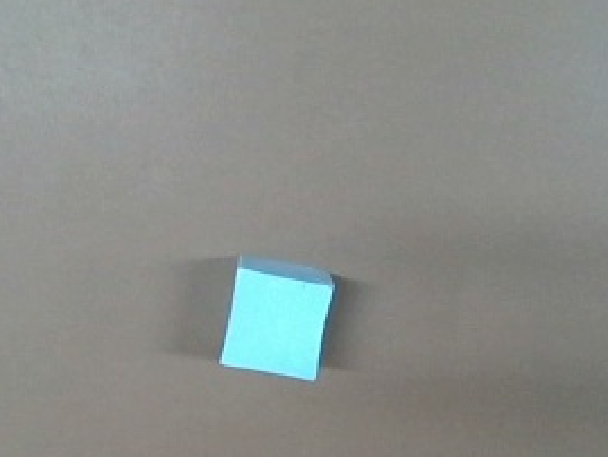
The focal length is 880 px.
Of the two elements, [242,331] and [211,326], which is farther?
[211,326]

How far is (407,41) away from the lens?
1.869ft

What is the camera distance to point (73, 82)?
1.852 ft

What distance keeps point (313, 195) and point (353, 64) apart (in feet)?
0.28

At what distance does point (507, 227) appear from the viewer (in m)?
0.58

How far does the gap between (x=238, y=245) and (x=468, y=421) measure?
0.20m

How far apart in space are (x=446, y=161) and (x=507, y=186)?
0.142ft

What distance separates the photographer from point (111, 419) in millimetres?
586

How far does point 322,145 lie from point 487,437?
0.23m

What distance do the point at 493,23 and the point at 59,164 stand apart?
289mm

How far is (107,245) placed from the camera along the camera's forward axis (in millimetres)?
575

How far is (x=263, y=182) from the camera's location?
0.57m

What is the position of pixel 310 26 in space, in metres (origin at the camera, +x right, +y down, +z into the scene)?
(0.004, -0.125, 0.567)

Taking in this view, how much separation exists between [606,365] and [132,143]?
34.9cm

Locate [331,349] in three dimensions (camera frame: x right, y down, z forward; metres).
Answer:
(0.018, 0.082, 0.587)

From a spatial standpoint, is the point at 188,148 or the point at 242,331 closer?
the point at 242,331

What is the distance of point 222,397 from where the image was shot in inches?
23.13

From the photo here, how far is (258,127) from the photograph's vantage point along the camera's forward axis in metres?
0.57

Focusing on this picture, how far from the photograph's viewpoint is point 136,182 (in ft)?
1.88

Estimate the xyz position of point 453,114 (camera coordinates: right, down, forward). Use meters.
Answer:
(0.094, -0.071, 0.575)

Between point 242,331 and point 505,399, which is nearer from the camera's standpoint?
point 242,331
